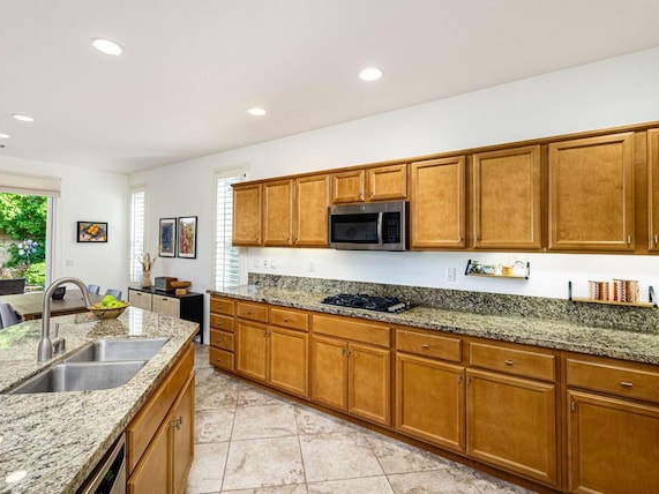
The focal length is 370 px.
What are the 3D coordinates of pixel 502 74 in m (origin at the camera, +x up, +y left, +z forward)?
(1.26, -1.26, 2.70)

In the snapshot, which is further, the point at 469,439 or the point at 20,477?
the point at 469,439

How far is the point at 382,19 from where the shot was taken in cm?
202

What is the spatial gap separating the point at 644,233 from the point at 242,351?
329cm

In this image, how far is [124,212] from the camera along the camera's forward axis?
639 centimetres

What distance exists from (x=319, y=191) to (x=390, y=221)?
85cm

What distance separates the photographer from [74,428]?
1.08 metres

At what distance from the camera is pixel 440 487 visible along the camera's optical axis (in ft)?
7.41

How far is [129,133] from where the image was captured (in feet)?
13.3

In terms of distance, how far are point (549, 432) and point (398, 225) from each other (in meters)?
1.63

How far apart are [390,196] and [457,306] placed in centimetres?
104

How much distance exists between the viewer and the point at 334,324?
3.02 m

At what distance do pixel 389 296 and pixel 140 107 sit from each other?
2.85m

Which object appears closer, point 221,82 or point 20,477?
point 20,477

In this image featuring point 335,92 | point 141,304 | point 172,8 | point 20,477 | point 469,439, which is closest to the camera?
point 20,477

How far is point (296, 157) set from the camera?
4.12m

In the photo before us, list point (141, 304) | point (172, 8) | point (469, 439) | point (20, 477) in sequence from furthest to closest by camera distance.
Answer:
point (141, 304) → point (469, 439) → point (172, 8) → point (20, 477)

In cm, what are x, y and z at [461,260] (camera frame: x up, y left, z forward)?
(-11, -107, 301)

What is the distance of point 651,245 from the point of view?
211 centimetres

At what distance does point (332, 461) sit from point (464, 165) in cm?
228

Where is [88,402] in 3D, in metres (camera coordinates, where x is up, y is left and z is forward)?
(-0.55, 0.85, 1.26)

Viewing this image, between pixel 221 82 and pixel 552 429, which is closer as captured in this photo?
pixel 552 429

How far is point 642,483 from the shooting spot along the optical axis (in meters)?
1.90
